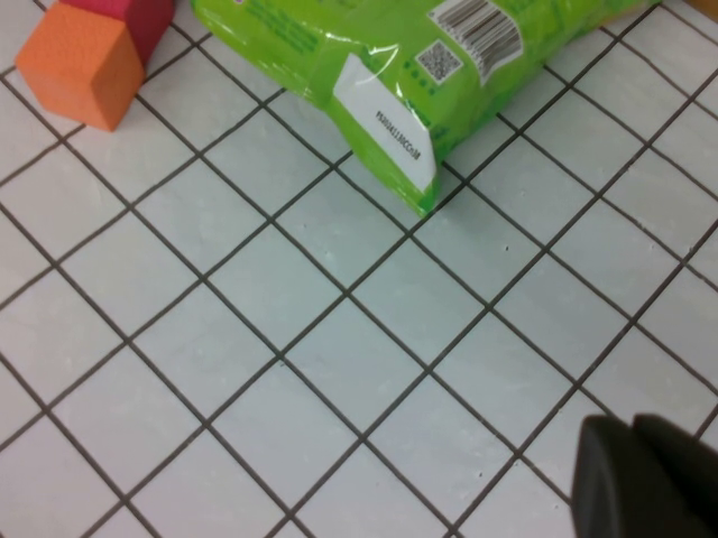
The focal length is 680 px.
Input: is there a green bag here
Output: Yes.
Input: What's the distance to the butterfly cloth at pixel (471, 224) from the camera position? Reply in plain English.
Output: I can't tell, because I don't see any butterfly cloth.
Input: From this vantage point, how far off is the spot at (70, 84)? Reply in plain English.
Output: Roughly 27.8 centimetres.
